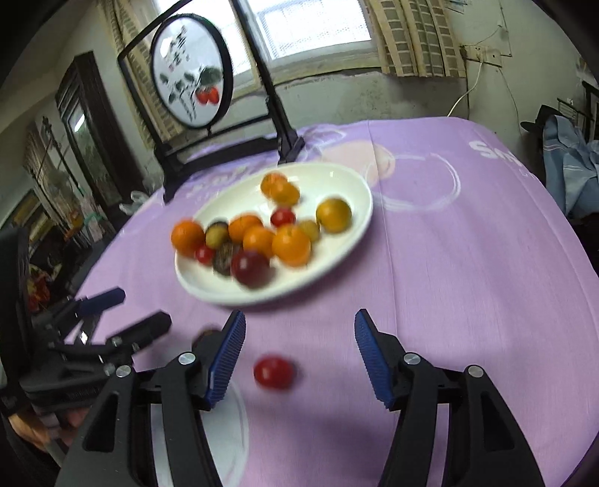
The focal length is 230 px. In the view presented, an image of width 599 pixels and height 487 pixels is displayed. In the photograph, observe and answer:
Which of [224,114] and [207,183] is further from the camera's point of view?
[207,183]

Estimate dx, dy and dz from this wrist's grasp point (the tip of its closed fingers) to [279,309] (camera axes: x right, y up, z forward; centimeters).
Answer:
(-2.2, -1.4, 8.4)

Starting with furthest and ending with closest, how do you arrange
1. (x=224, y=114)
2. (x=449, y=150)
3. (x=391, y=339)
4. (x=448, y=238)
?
(x=224, y=114) → (x=449, y=150) → (x=448, y=238) → (x=391, y=339)

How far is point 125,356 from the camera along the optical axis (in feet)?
0.310

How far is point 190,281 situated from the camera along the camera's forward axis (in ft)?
0.769

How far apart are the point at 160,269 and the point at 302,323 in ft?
0.843

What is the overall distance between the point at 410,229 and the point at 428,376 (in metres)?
0.189

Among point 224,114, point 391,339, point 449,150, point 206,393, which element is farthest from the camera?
point 224,114

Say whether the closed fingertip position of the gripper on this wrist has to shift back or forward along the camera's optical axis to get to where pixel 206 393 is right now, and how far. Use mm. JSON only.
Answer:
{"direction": "back", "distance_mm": 66}

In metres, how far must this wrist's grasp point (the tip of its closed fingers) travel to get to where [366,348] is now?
0.044

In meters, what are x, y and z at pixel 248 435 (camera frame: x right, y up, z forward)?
(-0.041, -0.140, 0.136)

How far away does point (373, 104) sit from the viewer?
814 mm

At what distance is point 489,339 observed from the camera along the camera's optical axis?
0.126 metres

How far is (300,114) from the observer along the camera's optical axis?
36.54 inches

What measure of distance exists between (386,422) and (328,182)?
11.40 inches

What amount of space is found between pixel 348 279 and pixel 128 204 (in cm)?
158.6

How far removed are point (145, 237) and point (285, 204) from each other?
0.328 meters

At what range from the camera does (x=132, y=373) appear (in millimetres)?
60

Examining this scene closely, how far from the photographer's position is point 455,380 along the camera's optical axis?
0.065m

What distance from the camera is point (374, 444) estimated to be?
11.1 cm

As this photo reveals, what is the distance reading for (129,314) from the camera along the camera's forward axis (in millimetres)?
268

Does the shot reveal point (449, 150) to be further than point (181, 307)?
Yes

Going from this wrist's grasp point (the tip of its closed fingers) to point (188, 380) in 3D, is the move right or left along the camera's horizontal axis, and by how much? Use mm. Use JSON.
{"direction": "left", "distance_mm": 41}

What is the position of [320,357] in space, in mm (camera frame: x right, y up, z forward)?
(15, -81, 170)

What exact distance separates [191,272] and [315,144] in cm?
36.3

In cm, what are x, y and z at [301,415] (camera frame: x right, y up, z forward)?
(0.1, -11.8, 14.1)
